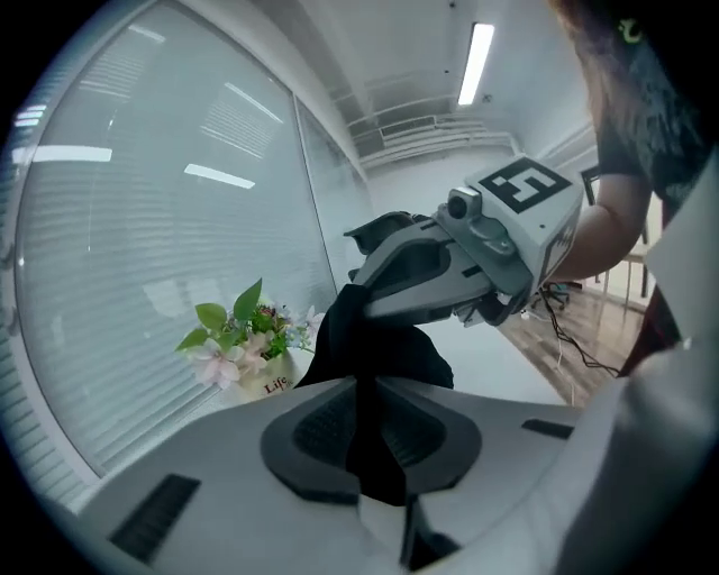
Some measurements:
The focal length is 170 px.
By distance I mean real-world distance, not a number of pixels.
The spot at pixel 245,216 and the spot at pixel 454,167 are 357.7cm apart.
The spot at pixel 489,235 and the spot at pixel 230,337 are 30.4cm apart.
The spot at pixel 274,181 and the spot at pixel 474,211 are 80.2cm apart.
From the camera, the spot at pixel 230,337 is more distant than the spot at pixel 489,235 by 9.6cm.
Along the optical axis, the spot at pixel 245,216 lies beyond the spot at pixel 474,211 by 36.7cm.
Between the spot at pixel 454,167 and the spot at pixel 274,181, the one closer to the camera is the spot at pixel 274,181.
